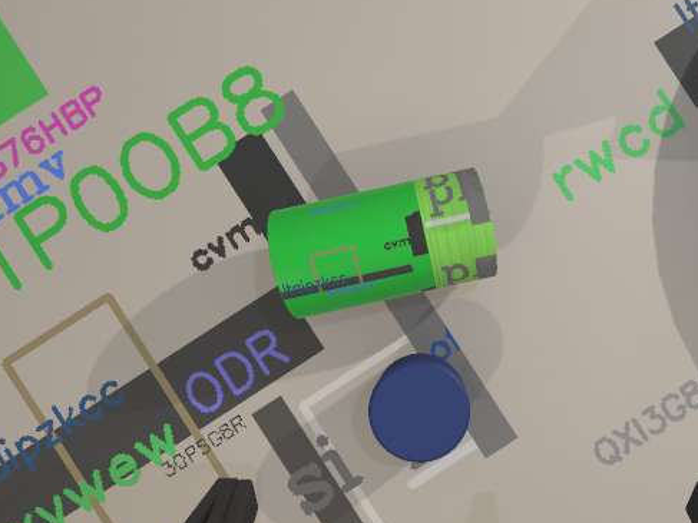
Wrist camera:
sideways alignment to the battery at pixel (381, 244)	left: 20 mm
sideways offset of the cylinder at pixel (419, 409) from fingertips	left: 10 mm
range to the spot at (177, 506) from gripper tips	132 mm
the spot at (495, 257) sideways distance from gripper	right: 12 mm
